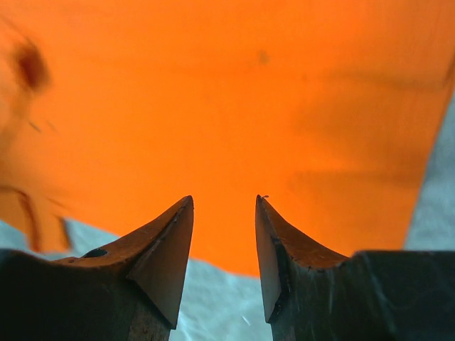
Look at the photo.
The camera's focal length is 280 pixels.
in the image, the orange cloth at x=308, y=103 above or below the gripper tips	above
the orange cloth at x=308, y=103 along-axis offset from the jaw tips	3.3 in
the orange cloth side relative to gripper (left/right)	right
